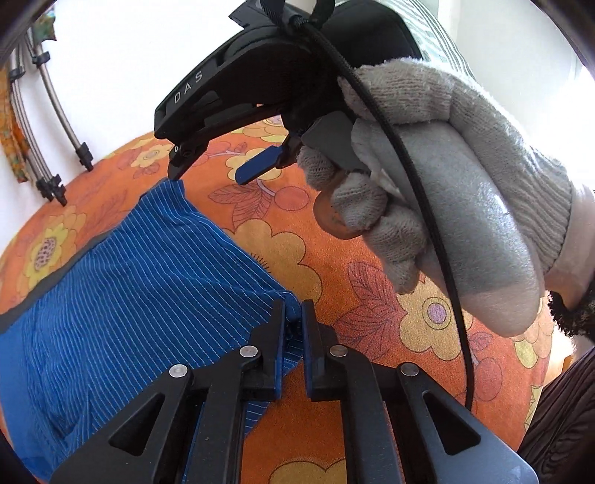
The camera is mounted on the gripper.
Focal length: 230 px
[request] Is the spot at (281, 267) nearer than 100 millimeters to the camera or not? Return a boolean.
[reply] false
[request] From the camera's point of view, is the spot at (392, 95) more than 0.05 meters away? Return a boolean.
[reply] true
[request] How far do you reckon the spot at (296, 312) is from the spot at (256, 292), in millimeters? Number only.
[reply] 30
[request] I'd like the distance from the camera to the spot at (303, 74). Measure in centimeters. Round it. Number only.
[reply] 8
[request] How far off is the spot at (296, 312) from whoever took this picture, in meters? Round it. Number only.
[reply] 0.12
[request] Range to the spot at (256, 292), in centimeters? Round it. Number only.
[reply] 14
